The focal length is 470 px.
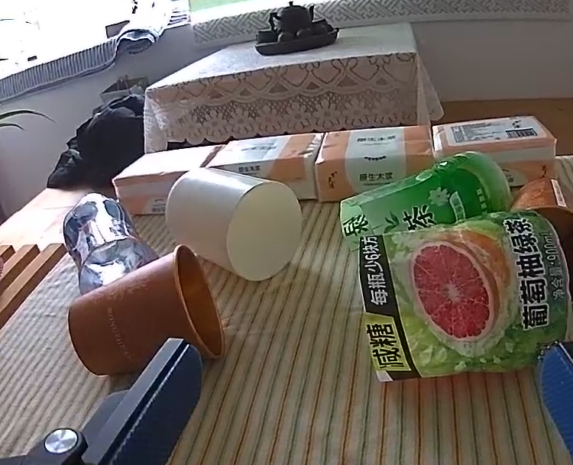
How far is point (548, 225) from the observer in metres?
0.205

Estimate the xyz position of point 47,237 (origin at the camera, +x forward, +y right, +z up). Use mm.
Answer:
(1305, -732, -19)

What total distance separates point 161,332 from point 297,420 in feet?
0.297

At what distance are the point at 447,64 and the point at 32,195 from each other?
2267mm

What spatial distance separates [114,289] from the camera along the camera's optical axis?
276mm

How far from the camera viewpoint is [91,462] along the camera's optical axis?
7.1 cm

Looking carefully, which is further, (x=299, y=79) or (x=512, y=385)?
(x=299, y=79)

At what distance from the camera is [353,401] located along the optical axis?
24.7 cm

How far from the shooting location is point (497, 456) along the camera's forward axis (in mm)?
193

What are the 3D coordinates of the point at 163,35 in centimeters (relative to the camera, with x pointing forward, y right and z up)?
(180.3, -54.0, 80.4)

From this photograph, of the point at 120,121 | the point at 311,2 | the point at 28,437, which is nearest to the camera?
the point at 28,437

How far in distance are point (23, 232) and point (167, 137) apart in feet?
2.034

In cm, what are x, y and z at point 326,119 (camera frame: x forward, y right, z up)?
(112.2, 9.4, 27.4)

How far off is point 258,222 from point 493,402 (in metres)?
0.203

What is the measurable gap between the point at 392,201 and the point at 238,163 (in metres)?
0.195

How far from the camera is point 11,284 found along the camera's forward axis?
483 mm

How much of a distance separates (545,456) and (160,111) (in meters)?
1.225

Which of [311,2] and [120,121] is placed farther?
[311,2]

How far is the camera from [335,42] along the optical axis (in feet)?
4.280

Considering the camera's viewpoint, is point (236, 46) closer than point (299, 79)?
No

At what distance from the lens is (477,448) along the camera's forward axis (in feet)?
0.659

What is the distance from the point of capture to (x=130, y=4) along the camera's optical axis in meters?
2.323

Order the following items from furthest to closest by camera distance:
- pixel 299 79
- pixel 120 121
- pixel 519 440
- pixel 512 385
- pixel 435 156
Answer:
pixel 120 121, pixel 299 79, pixel 435 156, pixel 512 385, pixel 519 440
